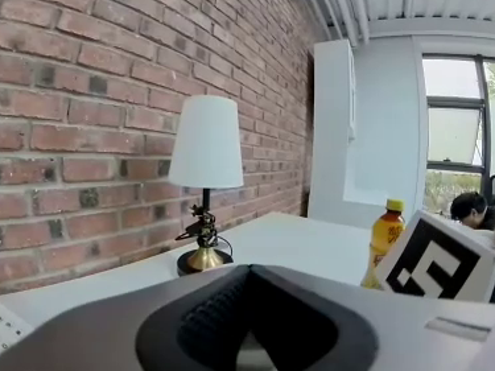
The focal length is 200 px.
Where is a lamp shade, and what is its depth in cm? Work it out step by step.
Location: (206, 152)
Edge pixels: (205, 95), (205, 186)
Span in pixels = 186 − 95 = 91 px
Physical span ≈ 17.3 cm
Distance = focal length × physical span / span in pixels = 200 × 17.3 / 91 = 38.0 cm
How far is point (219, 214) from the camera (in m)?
0.709
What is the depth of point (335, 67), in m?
1.329
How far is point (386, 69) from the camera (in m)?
2.184
